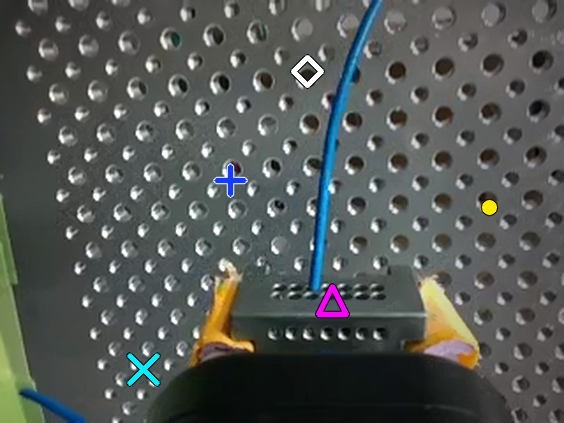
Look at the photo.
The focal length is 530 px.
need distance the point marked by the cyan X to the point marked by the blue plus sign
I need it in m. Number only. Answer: 0.127
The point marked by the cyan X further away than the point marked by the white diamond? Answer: Yep.
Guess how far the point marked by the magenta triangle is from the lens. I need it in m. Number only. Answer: 0.112
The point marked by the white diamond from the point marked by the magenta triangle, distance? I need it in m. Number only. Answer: 0.154
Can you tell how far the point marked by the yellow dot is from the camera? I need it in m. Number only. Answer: 0.244
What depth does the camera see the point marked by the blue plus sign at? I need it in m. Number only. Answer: 0.262
